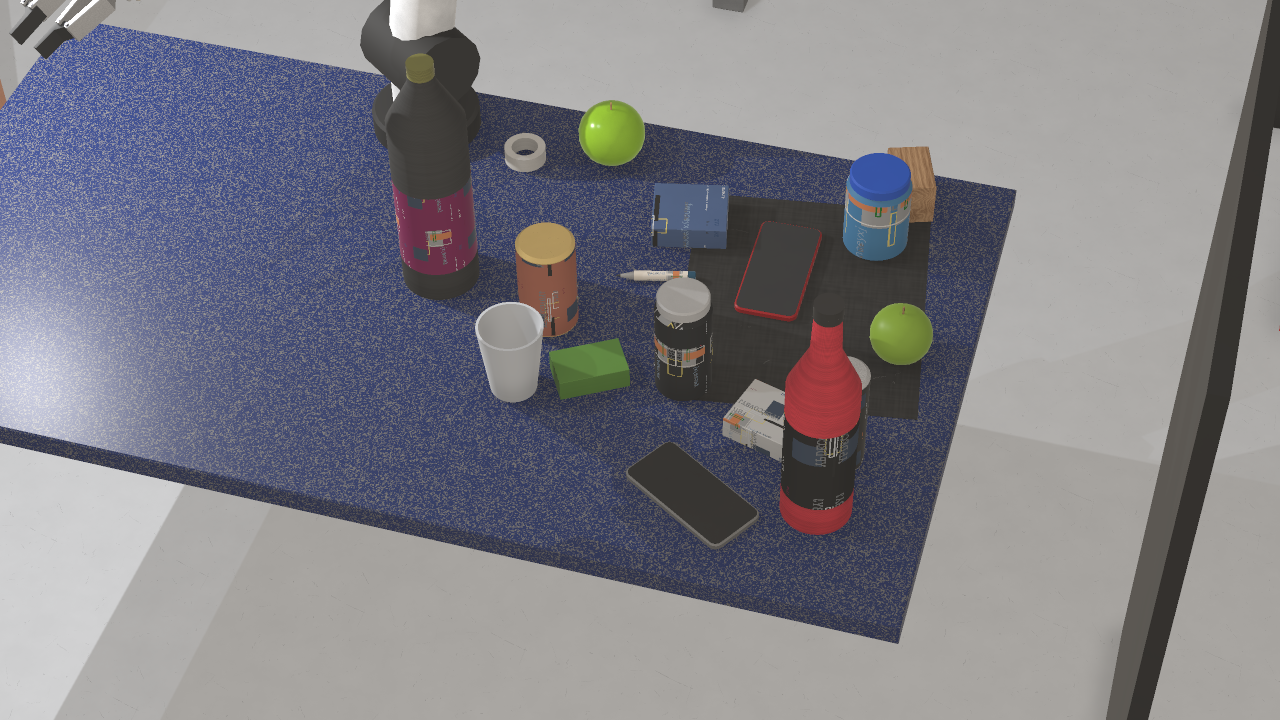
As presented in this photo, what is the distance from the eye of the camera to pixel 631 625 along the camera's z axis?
3304mm

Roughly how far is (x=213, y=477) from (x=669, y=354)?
1.652ft

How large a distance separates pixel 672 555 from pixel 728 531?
64mm

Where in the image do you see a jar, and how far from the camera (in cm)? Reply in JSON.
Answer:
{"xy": [877, 207], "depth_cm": 260.1}

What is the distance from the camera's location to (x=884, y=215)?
261.0 centimetres

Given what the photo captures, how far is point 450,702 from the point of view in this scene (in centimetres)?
321.6

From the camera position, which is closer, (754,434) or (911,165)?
(754,434)

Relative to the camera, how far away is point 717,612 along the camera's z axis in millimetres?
3318

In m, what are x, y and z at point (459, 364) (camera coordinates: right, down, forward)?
(-0.200, 0.005, 2.565)

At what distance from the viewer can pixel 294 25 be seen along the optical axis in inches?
167.63

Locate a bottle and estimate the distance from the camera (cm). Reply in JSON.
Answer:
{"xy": [432, 185], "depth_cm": 250.8}

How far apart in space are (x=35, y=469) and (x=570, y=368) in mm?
1319

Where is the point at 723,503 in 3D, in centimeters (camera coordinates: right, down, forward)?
(8.7, 15.0, 241.1)

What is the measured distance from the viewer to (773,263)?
2.657m

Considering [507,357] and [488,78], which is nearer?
[507,357]

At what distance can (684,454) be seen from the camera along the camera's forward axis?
2459 millimetres

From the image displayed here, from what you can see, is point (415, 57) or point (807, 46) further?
point (807, 46)

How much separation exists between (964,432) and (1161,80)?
3.081 feet

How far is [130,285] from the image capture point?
2.658 metres
